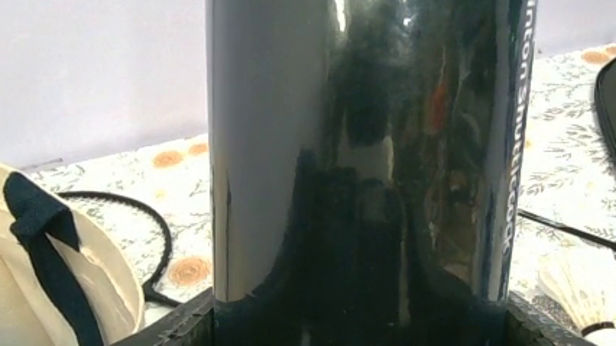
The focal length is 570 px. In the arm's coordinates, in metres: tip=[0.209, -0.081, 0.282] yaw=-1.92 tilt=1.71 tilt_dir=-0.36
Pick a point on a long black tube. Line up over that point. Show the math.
Long black tube: at (372, 0)
Where the gripper would land: (359, 300)
Offset right in the image ≈ 0.008 m
Offset up in the image ≈ -0.013 m (as if seen from straight overhead; perspective puts the point's pixel above the landing spot)
Image right, in the arm's axes = (cos(yaw), sin(yaw)) = (cos(-1.92), sin(-1.92)) = (-0.342, -0.940)
Image up, in the arm's axes = (-sin(yaw), cos(yaw)) = (0.940, -0.342)
Move = offset right × image right + offset up × image up = 0.008 × (-0.342, -0.940) + (-0.013) × (0.940, -0.342) = (-0.015, -0.003) m
Target = tip + move = (0.209, -0.081) + (-0.015, -0.003) = (0.194, -0.084) m
Distance to move = √((-0.015)² + (-0.003)²) = 0.015 m
Lined up before moving (within 0.02 m)? 0.015 < 0.02, so yes
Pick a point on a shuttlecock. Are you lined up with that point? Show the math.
Shuttlecock: at (577, 275)
Where the gripper would land: (359, 300)
Offset right in the image ≈ 0.155 m
Offset up in the image ≈ 0.213 m
Image right, in the arm's axes = (cos(yaw), sin(yaw)) = (cos(-1.92), sin(-1.92)) = (-0.342, -0.940)
Image up, in the arm's axes = (-sin(yaw), cos(yaw)) = (0.940, -0.342)
Move = offset right × image right + offset up × image up = 0.155 × (-0.342, -0.940) + 0.213 × (0.940, -0.342) = (0.147, -0.219) m
Target = tip + move = (0.209, -0.081) + (0.147, -0.219) = (0.356, -0.300) m
Distance to move = √(0.147² + (-0.219)²) = 0.264 m
Lined up (within 0.02 m)? 0.264 ≥ 0.02, so no
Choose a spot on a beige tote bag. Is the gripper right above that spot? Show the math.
Beige tote bag: at (15, 285)
Where the gripper would land: (359, 300)
Offset right in the image ≈ -0.214 m
Offset up in the image ≈ 0.122 m
Image right, in the arm's axes = (cos(yaw), sin(yaw)) = (cos(-1.92), sin(-1.92)) = (-0.342, -0.940)
Image up, in the arm's axes = (-sin(yaw), cos(yaw)) = (0.940, -0.342)
Move = offset right × image right + offset up × image up = -0.214 × (-0.342, -0.940) + 0.122 × (0.940, -0.342) = (0.188, 0.159) m
Target = tip + move = (0.209, -0.081) + (0.188, 0.159) = (0.397, 0.078) m
Distance to move = √(0.188² + 0.159²) = 0.246 m
Lined up (within 0.02 m)? 0.246 ≥ 0.02, so no
